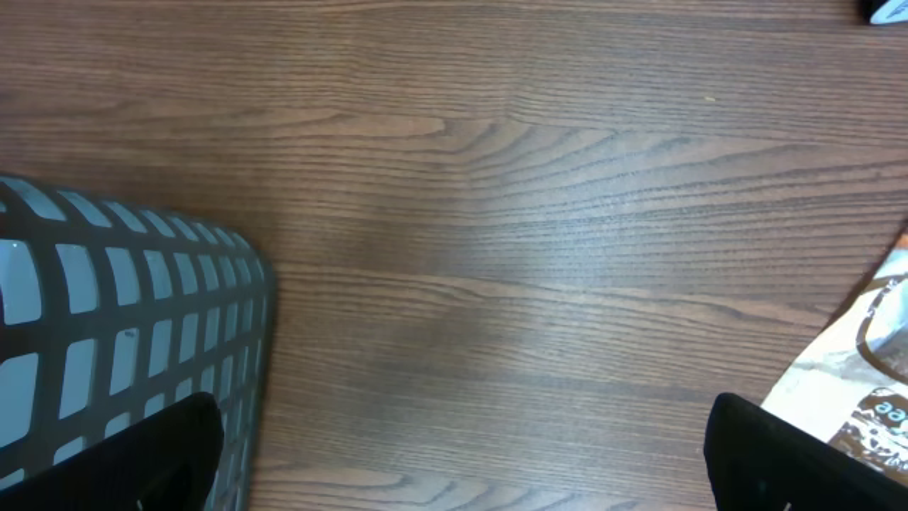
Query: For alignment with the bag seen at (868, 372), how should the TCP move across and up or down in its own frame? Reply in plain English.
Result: The in-plane displacement from the gripper axis to the bag seen at (868, 372) amounts to 30.8 centimetres right and 15.5 centimetres down.
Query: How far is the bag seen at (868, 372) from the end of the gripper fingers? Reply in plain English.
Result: The gap from the gripper tips to the bag seen at (868, 372) is around 39.8 centimetres.
